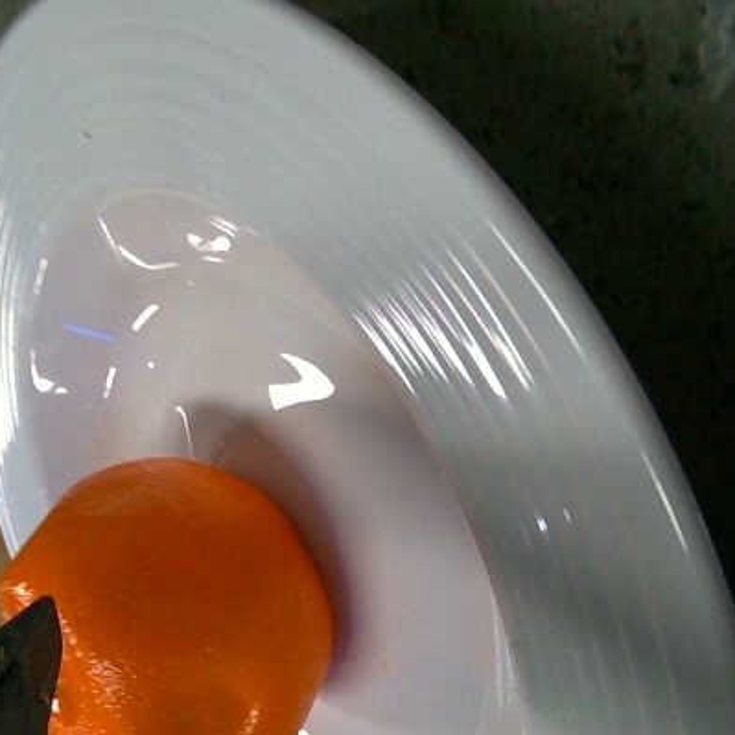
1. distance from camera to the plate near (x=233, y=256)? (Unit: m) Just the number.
0.133
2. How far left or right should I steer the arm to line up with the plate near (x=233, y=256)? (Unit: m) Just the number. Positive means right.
-0.017
